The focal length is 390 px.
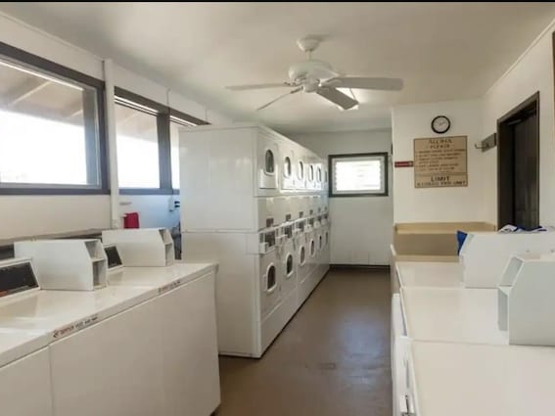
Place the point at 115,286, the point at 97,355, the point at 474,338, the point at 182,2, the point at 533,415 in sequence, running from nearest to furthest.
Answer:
the point at 182,2 < the point at 533,415 < the point at 474,338 < the point at 97,355 < the point at 115,286

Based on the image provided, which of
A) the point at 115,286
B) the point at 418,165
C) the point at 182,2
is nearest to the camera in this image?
the point at 182,2

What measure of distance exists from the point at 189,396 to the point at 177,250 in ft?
6.36

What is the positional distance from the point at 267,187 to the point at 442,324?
234cm

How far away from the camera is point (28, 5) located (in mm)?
406

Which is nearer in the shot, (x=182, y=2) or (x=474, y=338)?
(x=182, y=2)

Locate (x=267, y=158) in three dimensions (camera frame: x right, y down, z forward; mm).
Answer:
(-91, -461, 3628)

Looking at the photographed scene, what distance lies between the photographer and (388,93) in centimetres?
387

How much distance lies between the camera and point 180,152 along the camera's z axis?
135 inches

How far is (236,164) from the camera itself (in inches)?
130

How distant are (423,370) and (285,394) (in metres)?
1.98

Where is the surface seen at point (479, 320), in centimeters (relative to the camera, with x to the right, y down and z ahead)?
(73, 41, 143)

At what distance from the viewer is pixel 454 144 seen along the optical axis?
15.1ft

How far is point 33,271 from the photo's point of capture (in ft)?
6.34

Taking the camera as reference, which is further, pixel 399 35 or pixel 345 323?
pixel 345 323

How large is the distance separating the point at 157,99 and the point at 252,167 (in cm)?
131

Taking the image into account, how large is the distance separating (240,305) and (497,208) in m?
2.53

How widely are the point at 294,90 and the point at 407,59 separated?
79 centimetres

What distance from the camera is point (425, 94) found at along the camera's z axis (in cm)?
382

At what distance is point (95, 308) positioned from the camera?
1.60 metres

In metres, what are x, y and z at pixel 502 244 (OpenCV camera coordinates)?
(0.98, 0.16, 1.72)

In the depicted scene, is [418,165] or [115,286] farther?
[418,165]

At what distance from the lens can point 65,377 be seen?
1.39 metres
